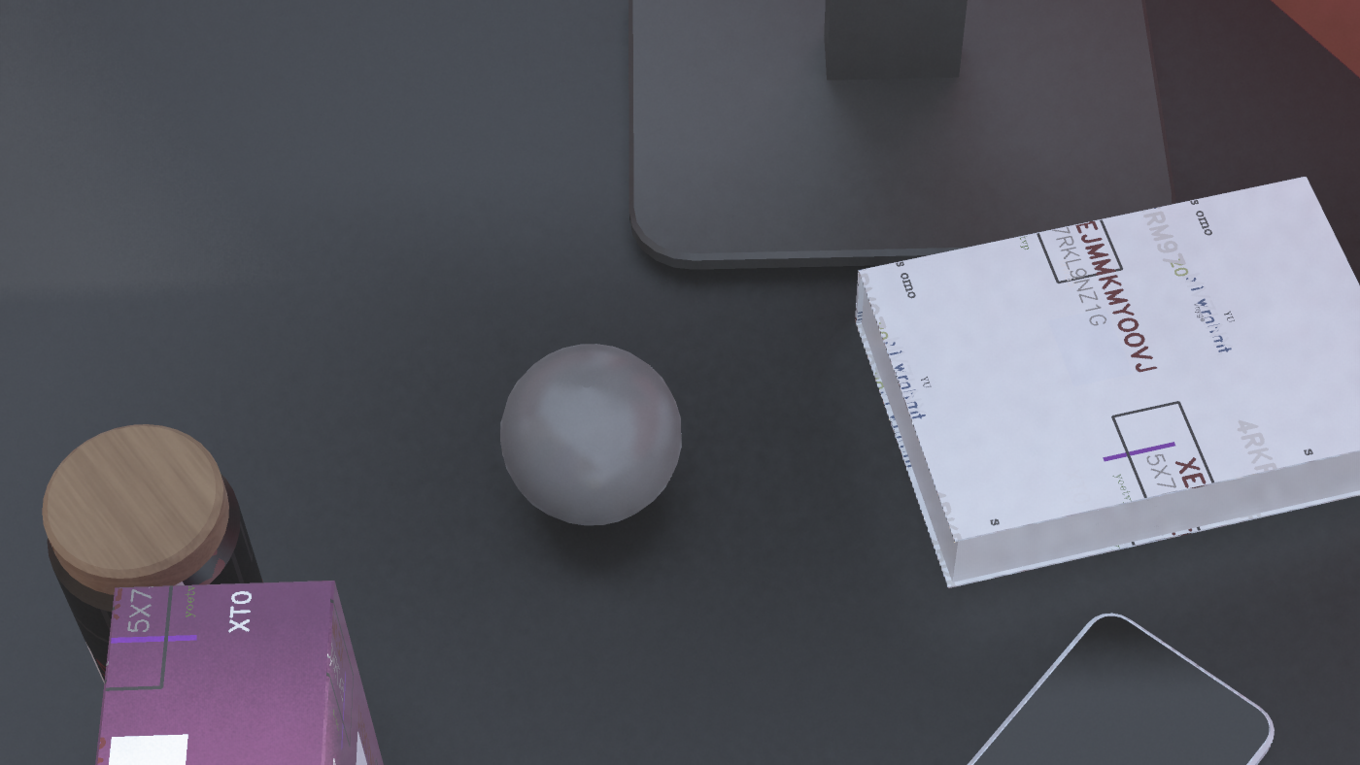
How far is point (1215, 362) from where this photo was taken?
948mm

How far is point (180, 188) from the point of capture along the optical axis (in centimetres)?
104.8

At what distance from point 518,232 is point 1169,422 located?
27.4 cm

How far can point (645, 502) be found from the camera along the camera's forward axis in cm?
92.7

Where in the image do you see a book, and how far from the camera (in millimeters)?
(1120, 378), 945 millimeters

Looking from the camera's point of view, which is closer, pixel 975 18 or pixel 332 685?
pixel 332 685

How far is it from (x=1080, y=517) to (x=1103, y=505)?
0.033 ft

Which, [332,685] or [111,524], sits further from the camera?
[111,524]

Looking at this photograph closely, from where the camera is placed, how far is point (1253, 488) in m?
0.933

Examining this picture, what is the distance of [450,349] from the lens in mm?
1000

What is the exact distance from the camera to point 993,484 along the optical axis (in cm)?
92.0

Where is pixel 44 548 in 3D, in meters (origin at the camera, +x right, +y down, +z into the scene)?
(-0.238, 0.062, 0.953)

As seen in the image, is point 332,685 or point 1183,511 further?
point 1183,511

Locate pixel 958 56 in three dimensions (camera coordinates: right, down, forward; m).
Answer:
(0.115, -0.134, 1.050)

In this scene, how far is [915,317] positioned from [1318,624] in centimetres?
18.5

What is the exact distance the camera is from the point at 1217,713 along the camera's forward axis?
0.897m

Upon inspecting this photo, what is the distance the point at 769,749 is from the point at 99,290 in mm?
334

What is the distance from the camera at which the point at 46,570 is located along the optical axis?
948mm
